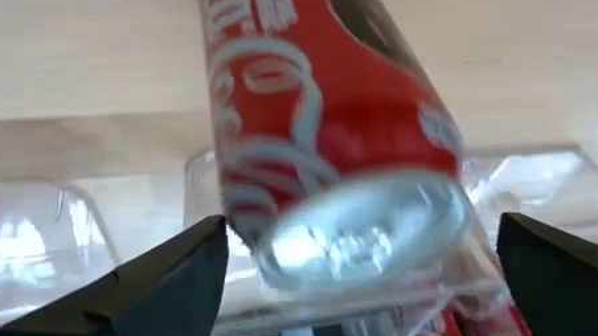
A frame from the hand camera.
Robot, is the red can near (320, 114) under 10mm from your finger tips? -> No
